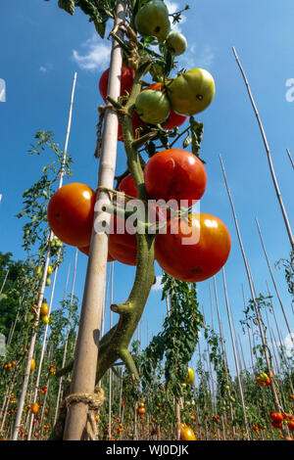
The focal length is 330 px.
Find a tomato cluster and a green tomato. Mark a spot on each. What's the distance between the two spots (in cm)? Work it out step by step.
Tomato cluster: at (162, 170), depth ≈ 32.8 cm
Green tomato: at (191, 91), depth ≈ 37.5 cm
Difference in the image plane ≈ 10.5 cm
Depth difference = 37.5 - 32.8 = 4.7 cm
Total distance = √(difference in the image plane² + depth difference²) = √(10.5² + 4.7²) = 11.5 cm
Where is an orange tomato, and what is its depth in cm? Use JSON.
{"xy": [73, 213], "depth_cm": 34.6}
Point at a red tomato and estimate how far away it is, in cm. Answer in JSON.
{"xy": [195, 248], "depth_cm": 33.4}
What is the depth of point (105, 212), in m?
0.298
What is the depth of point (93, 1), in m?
0.497
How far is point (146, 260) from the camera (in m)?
0.284
